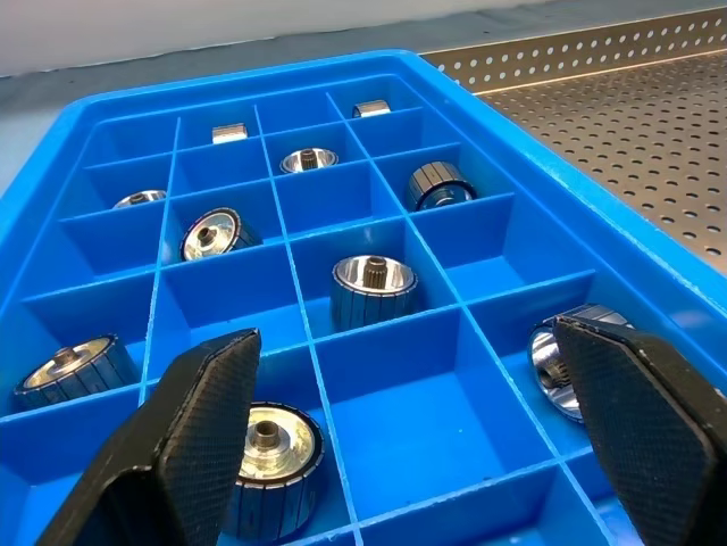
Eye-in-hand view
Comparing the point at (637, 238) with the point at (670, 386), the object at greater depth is the point at (637, 238).
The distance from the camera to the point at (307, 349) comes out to 14cm.
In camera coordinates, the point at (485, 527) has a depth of 12cm.
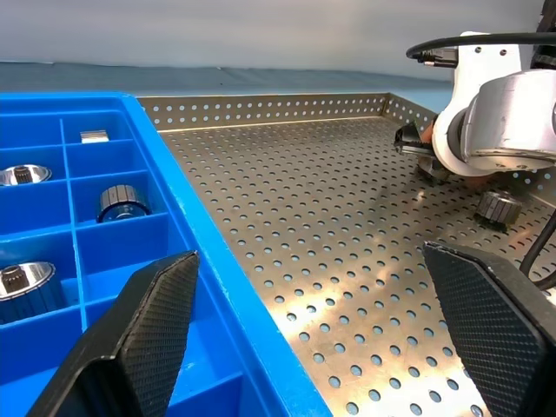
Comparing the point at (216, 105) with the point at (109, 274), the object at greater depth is the point at (216, 105).
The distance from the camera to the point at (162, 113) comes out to 41cm.
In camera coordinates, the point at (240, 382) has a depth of 13cm.
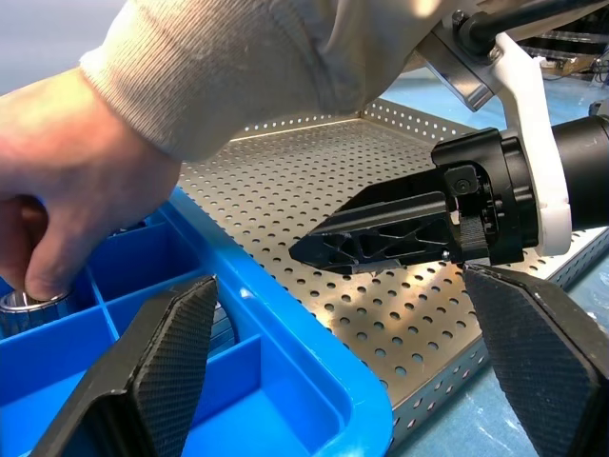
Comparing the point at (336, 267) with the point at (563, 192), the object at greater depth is the point at (336, 267).
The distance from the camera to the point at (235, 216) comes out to 36cm.
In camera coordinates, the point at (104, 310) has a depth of 17cm.
